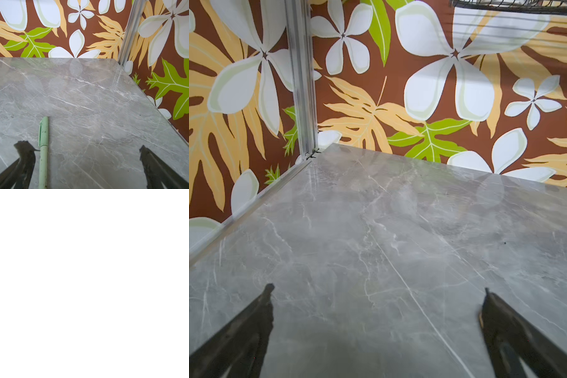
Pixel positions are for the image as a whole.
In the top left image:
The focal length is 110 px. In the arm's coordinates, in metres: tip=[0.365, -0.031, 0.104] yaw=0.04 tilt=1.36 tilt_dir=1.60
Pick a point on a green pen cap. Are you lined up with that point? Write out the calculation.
Green pen cap: at (43, 131)
Going straight down, the gripper lands at: (80, 185)
Error right in the image ≈ -0.071 m
Error up in the image ≈ 0.071 m
Image right, in the arm's axes = (cos(yaw), sin(yaw)) = (cos(0.04), sin(0.04)) = (0.999, 0.040)
Image up, in the arm's axes = (-sin(yaw), cos(yaw)) = (-0.040, 0.999)
Move = error right × image right + error up × image up = -0.071 × (0.999, 0.040) + 0.071 × (-0.040, 0.999) = (-0.074, 0.068) m
Target = tip + move = (0.365, -0.031) + (-0.074, 0.068) = (0.291, 0.037) m
Length of the move = √((-0.074)² + 0.068²) = 0.100 m
Lined up (within 0.02 m)? 0.100 ≥ 0.02, so no
